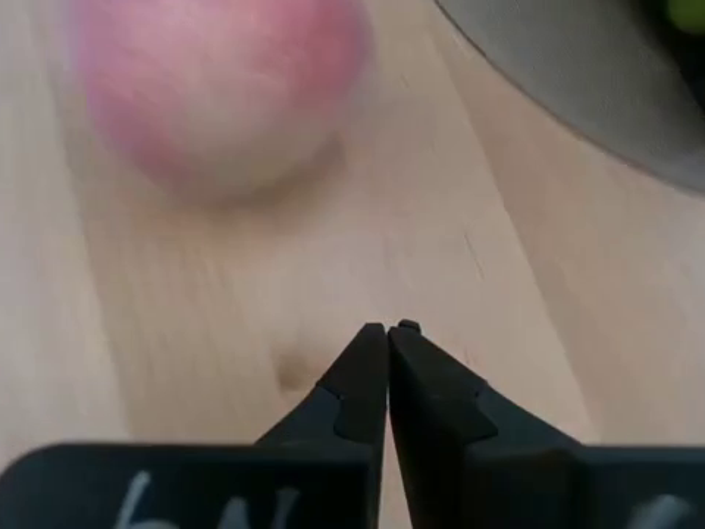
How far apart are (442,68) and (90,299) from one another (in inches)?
5.86

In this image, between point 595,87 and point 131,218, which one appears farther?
point 595,87

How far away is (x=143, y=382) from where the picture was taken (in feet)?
0.463

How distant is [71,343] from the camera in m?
0.142

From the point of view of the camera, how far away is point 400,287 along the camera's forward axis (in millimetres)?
158

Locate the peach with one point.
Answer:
(221, 88)

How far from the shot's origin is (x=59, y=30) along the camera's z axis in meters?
0.167

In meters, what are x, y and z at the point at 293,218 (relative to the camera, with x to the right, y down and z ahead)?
(-0.020, -0.016, 0.160)

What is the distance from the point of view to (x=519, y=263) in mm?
166

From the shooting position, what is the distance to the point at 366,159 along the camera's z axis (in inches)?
6.65

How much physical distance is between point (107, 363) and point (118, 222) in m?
0.045

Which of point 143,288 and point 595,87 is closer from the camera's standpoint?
point 143,288

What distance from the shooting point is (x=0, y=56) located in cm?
16.2

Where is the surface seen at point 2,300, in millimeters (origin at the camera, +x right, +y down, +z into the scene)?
(-107, 11, 143)

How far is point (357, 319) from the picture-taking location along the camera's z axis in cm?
15.4

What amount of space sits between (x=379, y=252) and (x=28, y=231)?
0.371ft

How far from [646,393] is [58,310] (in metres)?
0.193
